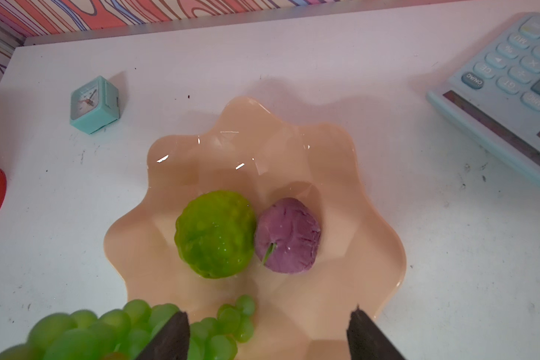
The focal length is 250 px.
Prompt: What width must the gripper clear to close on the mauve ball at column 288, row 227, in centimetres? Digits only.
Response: 5

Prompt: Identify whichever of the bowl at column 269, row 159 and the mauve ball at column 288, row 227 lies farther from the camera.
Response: bowl

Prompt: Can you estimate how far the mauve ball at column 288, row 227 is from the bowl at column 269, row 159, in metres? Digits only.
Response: 0.08

